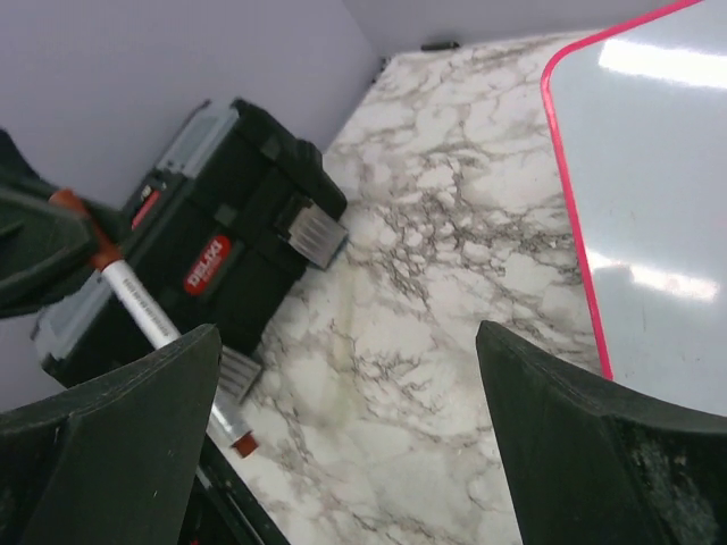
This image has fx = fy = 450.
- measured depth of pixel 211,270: 545 millimetres
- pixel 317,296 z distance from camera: 615 millimetres
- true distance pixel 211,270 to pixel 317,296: 145 millimetres
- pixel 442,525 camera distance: 380 millimetres
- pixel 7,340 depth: 604 millimetres
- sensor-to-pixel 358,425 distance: 477 millimetres
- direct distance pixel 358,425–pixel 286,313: 216 millimetres
